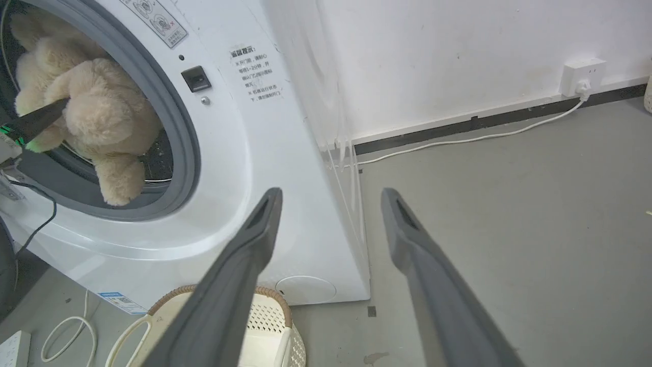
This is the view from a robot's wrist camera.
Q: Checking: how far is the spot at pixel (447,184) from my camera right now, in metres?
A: approximately 0.681 metres
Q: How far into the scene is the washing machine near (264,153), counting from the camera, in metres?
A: approximately 0.272 metres
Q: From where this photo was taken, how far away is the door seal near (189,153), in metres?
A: approximately 0.303 metres
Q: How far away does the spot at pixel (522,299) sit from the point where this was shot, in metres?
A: approximately 0.430 metres
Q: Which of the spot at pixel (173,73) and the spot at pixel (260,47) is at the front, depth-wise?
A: the spot at pixel (260,47)
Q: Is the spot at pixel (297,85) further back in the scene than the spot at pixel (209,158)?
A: no
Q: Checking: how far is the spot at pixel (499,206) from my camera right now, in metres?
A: approximately 0.583 metres
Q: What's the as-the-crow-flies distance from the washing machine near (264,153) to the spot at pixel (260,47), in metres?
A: approximately 0.105 metres
